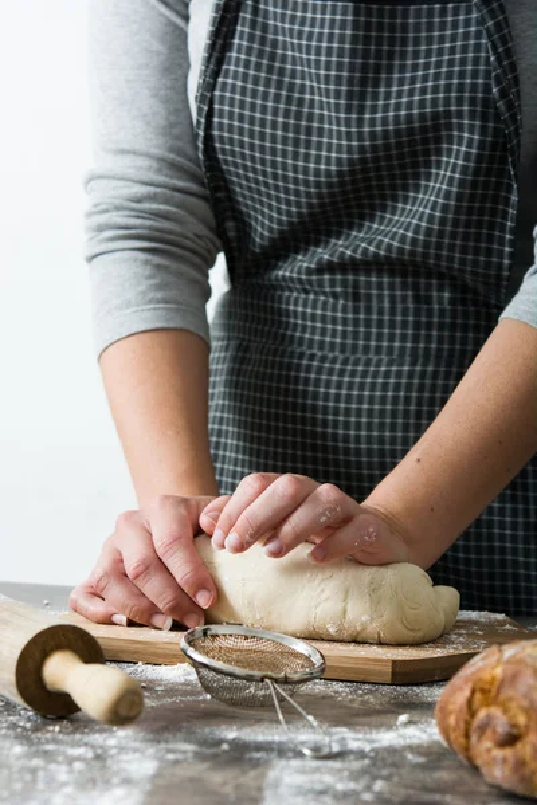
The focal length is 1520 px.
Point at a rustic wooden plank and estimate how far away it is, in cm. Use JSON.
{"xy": [334, 652], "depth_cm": 99.7}
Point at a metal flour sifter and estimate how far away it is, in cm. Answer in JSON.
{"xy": [257, 671], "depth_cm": 87.8}
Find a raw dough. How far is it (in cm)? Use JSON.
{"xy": [329, 596], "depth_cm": 107.6}
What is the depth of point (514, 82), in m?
1.213
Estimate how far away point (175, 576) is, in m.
1.090
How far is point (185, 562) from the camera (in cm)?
108.8
